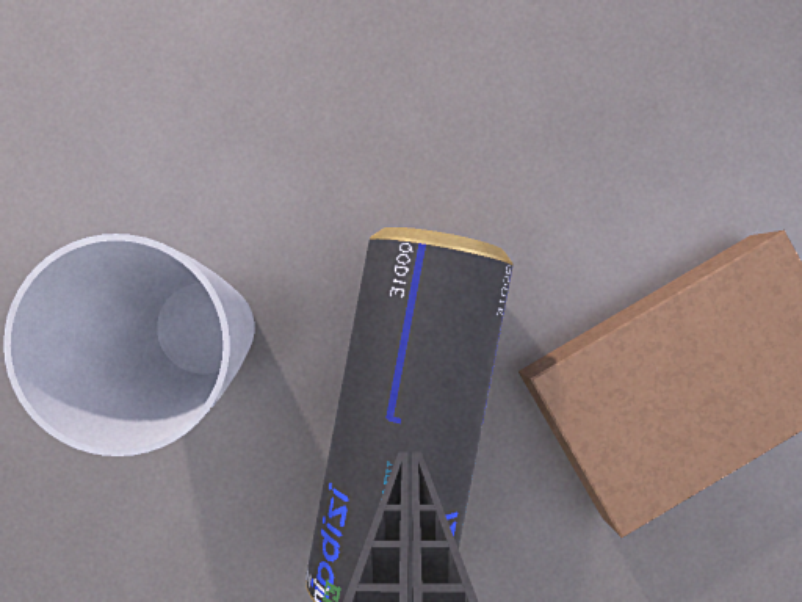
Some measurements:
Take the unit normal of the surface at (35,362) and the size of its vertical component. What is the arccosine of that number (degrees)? 84 degrees
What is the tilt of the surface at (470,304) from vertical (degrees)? 66 degrees
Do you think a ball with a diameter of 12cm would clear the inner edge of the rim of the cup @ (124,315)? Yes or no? no
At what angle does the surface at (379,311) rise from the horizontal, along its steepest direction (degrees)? 43 degrees
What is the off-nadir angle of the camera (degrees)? 2 degrees
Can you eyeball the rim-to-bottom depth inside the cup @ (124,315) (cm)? 7cm
